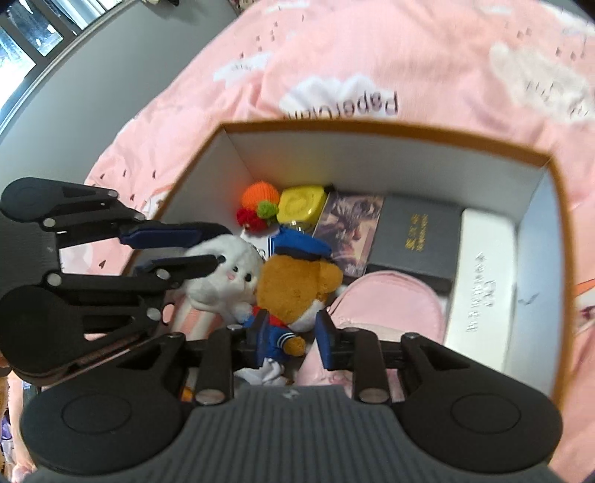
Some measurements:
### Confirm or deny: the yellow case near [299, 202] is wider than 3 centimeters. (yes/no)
Yes

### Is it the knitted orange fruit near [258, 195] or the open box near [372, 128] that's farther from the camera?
knitted orange fruit

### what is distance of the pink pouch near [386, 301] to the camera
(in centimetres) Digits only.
18.1

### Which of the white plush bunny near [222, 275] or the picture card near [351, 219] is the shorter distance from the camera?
white plush bunny

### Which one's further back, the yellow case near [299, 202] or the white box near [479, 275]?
yellow case

